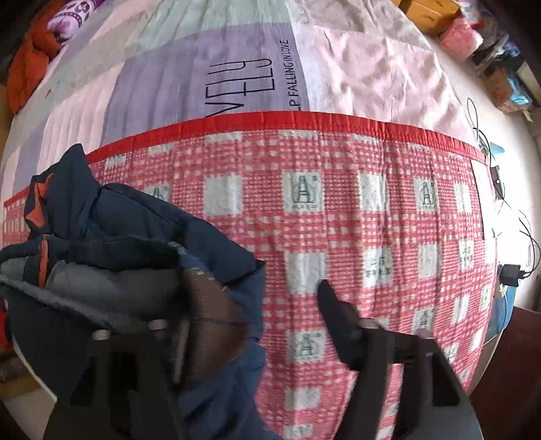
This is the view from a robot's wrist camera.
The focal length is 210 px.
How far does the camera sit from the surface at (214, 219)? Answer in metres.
0.210 metres
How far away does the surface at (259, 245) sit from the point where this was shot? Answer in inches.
8.1 inches
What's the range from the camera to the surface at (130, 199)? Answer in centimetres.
18.3 centimetres
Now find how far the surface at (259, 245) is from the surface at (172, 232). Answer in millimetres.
85 millimetres
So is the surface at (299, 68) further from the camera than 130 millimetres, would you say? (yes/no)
Yes
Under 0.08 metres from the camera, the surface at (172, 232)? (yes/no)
No
